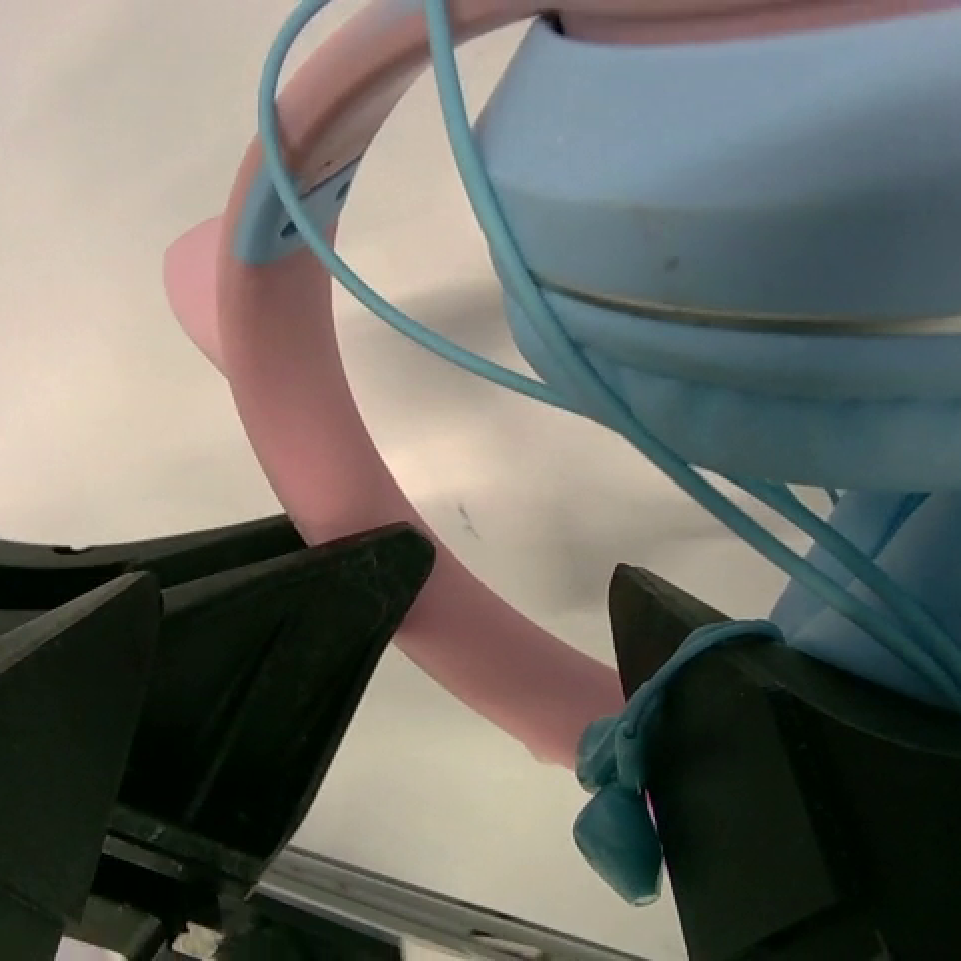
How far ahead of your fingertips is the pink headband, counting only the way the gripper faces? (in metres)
0.039
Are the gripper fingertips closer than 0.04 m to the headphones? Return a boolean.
false
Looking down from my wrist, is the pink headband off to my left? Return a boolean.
true
